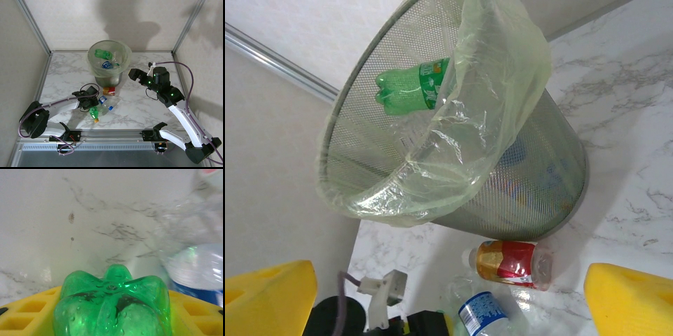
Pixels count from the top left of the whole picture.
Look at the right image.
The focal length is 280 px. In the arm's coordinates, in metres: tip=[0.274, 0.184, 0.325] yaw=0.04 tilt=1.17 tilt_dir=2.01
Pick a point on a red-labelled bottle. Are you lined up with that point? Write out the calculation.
Red-labelled bottle: pixel (512, 262)
Where the gripper would land if lowered vertically: (656, 328)
Error right in the picture ≈ -0.121 m
Error up in the picture ≈ 0.075 m
Picture right, in the arm's axes = (cos(yaw), sin(yaw)) = (cos(0.04), sin(0.04)) = (0.999, 0.040)
Picture up, in the arm's axes = (-sin(yaw), cos(yaw)) = (-0.040, 0.999)
Move = error right × picture right + error up × picture up = -0.121 × (0.999, 0.040) + 0.075 × (-0.040, 0.999) = (-0.124, 0.070) m
Target = tip + move = (0.274, 0.184) + (-0.124, 0.070) = (0.150, 0.254) m
Distance to move = √((-0.124)² + 0.070²) = 0.142 m
Lined up (within 0.02 m)? 0.142 ≥ 0.02, so no
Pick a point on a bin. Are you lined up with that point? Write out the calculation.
Bin: pixel (533, 203)
Where the gripper would land if lowered vertically: (656, 328)
Error right in the picture ≈ -0.058 m
Error up in the picture ≈ 0.122 m
Picture right, in the arm's axes = (cos(yaw), sin(yaw)) = (cos(0.04), sin(0.04)) = (0.999, 0.040)
Picture up, in the arm's axes = (-sin(yaw), cos(yaw)) = (-0.040, 0.999)
Move = error right × picture right + error up × picture up = -0.058 × (0.999, 0.040) + 0.122 × (-0.040, 0.999) = (-0.063, 0.120) m
Target = tip + move = (0.274, 0.184) + (-0.063, 0.120) = (0.211, 0.304) m
Distance to move = √((-0.063)² + 0.120²) = 0.136 m
Lined up (within 0.02 m)? 0.136 ≥ 0.02, so no
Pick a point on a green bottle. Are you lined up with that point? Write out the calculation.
Green bottle: pixel (410, 87)
Where the gripper would land if lowered vertically: (656, 328)
Error right in the picture ≈ -0.129 m
Error up in the picture ≈ 0.259 m
Picture right, in the arm's axes = (cos(yaw), sin(yaw)) = (cos(0.04), sin(0.04)) = (0.999, 0.040)
Picture up, in the arm's axes = (-sin(yaw), cos(yaw)) = (-0.040, 0.999)
Move = error right × picture right + error up × picture up = -0.129 × (0.999, 0.040) + 0.259 × (-0.040, 0.999) = (-0.139, 0.254) m
Target = tip + move = (0.274, 0.184) + (-0.139, 0.254) = (0.135, 0.438) m
Distance to move = √((-0.139)² + 0.254²) = 0.290 m
Lined up (within 0.02 m)? 0.290 ≥ 0.02, so no
